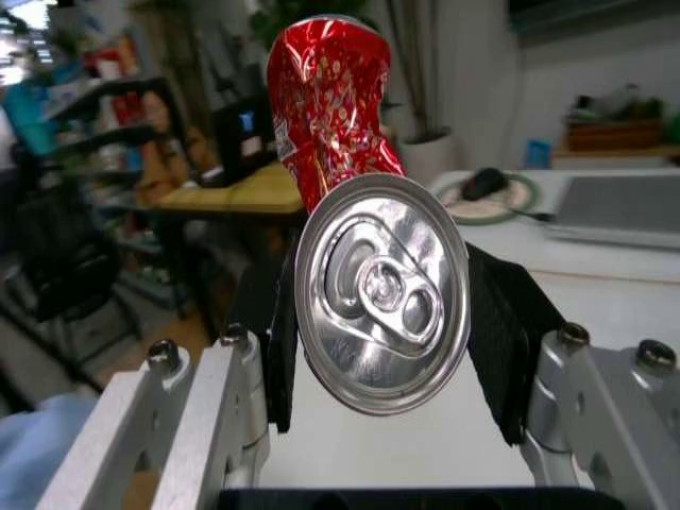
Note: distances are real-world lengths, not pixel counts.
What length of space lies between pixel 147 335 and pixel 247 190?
57.98 inches

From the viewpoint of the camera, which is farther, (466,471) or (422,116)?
(422,116)

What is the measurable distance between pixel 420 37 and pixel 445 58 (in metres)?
0.21

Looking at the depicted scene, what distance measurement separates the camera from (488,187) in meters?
0.73

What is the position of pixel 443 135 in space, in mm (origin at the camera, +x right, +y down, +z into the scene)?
(709, -622, 2287)

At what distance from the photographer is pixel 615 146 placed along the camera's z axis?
1.70 meters

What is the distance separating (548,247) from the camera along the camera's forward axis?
0.53 m

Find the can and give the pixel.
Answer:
(377, 287)

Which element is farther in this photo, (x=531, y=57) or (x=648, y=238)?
(x=531, y=57)

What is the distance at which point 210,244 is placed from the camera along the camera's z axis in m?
1.92

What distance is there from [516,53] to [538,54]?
4.70 inches

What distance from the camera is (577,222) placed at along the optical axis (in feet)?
1.75

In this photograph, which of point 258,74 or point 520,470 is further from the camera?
point 258,74

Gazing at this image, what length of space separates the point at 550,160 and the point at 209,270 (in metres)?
2.00

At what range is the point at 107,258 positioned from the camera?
2.57 metres

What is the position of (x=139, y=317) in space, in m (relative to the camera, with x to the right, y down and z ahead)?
(-1.528, 0.331, 2.639)

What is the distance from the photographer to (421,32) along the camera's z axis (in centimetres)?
233.5

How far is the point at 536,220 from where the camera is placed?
0.60m
